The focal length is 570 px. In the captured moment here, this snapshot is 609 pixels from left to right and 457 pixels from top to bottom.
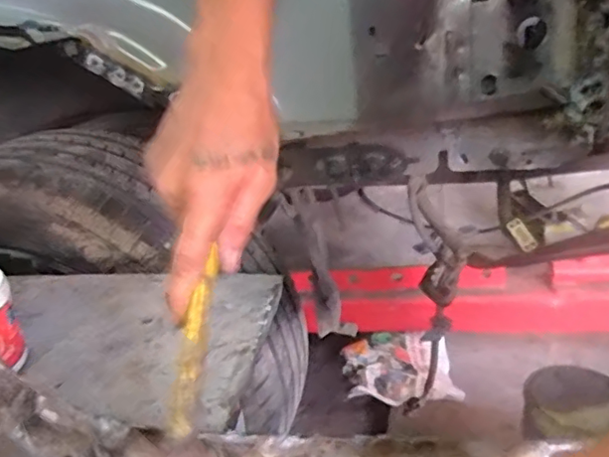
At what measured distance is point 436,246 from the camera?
2.368 feet

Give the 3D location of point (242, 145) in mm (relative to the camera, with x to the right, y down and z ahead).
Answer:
(-38, -50, 345)

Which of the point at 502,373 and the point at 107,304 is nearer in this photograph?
the point at 107,304

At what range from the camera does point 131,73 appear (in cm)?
59.3

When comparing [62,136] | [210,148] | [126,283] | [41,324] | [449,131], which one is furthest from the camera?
[62,136]

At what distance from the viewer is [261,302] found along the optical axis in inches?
20.98

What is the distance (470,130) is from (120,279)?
1.371ft

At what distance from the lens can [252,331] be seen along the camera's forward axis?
48.5cm

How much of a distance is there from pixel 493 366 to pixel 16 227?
1.08 m

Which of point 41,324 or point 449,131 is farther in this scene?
point 449,131

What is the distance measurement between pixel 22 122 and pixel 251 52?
2.630ft

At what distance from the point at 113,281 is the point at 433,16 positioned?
1.455 feet

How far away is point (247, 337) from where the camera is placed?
18.81 inches

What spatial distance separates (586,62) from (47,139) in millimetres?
718

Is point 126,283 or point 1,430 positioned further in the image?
point 126,283

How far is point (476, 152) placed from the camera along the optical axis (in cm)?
66.7

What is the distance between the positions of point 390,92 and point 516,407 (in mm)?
896

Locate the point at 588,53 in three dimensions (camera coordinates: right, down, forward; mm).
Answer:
(280, -174, 589)

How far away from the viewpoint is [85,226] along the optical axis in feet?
2.34

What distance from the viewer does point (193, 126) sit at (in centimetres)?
34.7

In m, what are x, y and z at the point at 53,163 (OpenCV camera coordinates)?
(-0.344, -0.089, 0.756)

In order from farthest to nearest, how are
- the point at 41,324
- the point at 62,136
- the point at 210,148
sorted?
1. the point at 62,136
2. the point at 41,324
3. the point at 210,148

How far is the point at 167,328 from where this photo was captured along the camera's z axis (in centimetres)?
50.5
